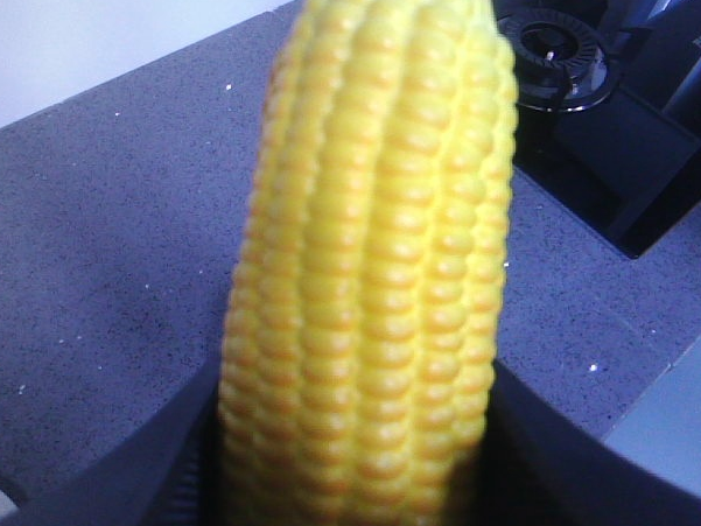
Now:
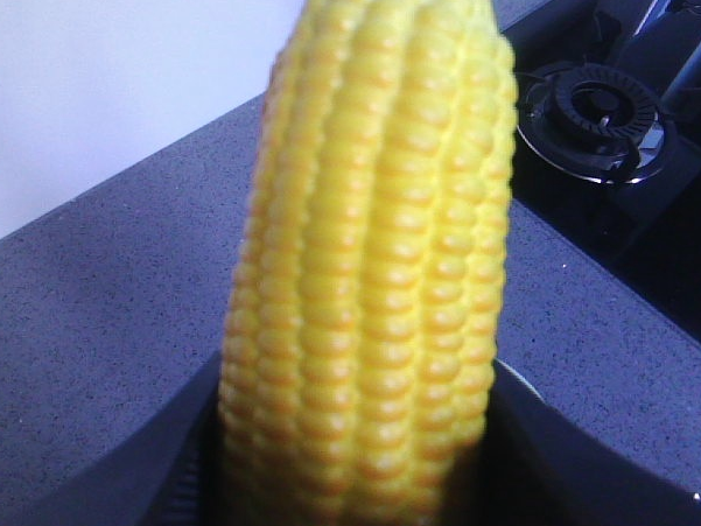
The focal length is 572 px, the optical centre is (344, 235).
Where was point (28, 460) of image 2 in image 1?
[4, 303]
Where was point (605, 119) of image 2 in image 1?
[551, 53]
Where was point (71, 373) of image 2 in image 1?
[48, 239]
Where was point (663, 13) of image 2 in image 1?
out of view
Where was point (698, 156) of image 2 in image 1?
[638, 94]
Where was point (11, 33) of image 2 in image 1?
out of view
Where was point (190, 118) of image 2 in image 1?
[171, 39]
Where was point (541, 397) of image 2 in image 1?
hidden
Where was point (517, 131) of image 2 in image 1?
hidden
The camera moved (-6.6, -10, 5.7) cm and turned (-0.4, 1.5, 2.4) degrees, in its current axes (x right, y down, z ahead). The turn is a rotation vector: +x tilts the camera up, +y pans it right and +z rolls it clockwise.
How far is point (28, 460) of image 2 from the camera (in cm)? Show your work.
Same point in image 1: (4, 303)
Lens distortion: small
Corrected for the turn = (4, 303) rotated by (0.4, -1.5, -2.4) degrees = (-13, 315)
Parallax in y = 315 − 460 = -145 px
Pixels from centre = 315 − 235 = 80 px
Depth = (focal length × move down − pixels from centre × move ahead) ÷ parallax = (572 × (-10) − 80 × 5.7) ÷ (-145) = (-5720 − 456) ÷ (-145) = -6176 ÷ (-145) = 42.6 cm
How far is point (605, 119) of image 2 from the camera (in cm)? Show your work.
Same point in image 1: (551, 53)
Lens distortion: small
Corrected for the turn = (551, 53) rotated by (0.4, -1.5, -2.4) degrees = (527, 42)
Parallax in x = 527 − 605 = -78 px
Pixels from centre = 527 − 344 = 183 px
Depth = (focal length × move right − pixels from centre × move ahead) ÷ parallax = (572 × (-6.6) − 183 × 5.7) ÷ (-78) = (-3775.2 − 1043.1) ÷ (-78) = -4818.3 ÷ (-78) = 61.8 cm
